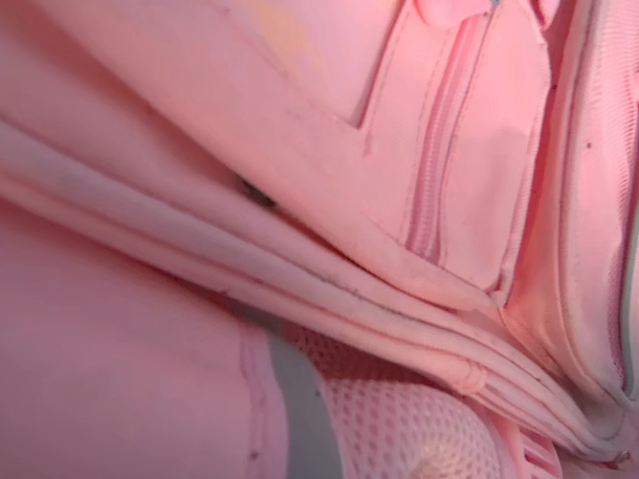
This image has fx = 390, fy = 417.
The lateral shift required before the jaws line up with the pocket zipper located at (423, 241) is 2 cm to the right.
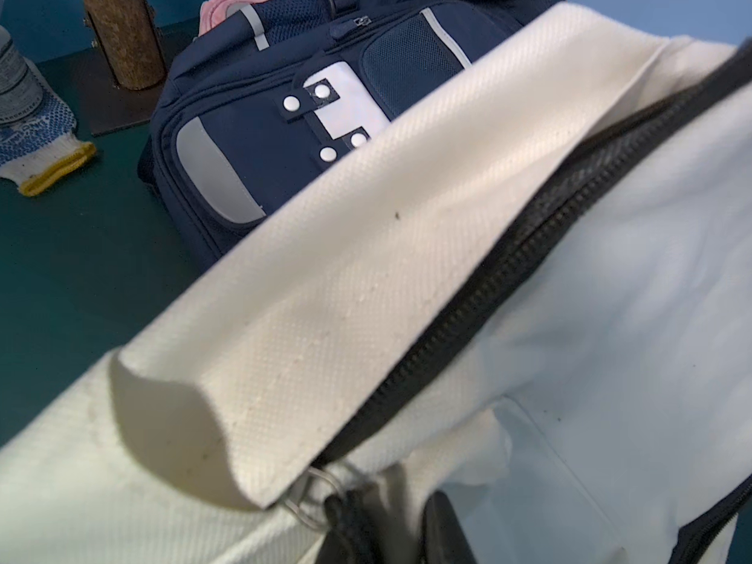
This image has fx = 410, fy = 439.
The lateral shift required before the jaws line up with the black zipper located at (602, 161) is 4 cm to the right.
